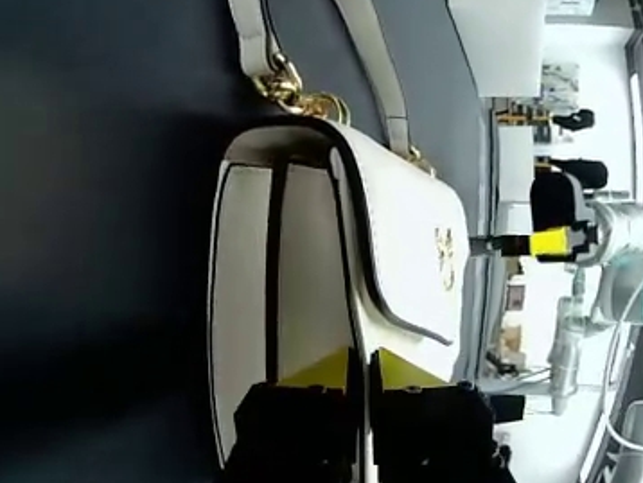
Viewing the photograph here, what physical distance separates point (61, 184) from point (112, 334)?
44mm

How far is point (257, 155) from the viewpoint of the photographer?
0.419ft

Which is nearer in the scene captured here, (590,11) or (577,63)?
(590,11)

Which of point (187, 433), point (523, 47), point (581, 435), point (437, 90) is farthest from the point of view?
point (581, 435)

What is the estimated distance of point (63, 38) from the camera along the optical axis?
71 millimetres

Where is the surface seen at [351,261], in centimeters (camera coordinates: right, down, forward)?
(0.9, 0.6, 11.1)

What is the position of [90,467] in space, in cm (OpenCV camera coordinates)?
(-7.0, 6.7, 8.2)

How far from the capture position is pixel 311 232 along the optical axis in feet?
0.398

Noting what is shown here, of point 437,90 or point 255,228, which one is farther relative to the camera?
point 437,90

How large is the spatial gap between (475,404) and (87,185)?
11.0 centimetres

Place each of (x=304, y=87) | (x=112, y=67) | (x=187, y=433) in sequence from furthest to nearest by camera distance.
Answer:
(x=304, y=87) > (x=187, y=433) > (x=112, y=67)

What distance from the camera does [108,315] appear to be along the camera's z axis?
0.308ft

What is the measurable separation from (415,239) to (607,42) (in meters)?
5.867

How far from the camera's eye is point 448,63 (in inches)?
18.44

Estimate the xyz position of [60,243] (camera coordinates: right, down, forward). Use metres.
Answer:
(-0.067, 0.002, 0.080)

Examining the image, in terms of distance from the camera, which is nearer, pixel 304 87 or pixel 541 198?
pixel 304 87

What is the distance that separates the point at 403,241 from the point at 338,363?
50 mm

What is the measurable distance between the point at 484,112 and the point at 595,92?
4.945m

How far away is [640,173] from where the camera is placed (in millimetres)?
3829

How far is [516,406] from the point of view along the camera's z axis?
6.139 ft

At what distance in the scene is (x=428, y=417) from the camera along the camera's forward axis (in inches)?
3.05

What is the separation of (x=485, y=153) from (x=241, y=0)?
94.3 centimetres

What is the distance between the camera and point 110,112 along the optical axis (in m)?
0.089
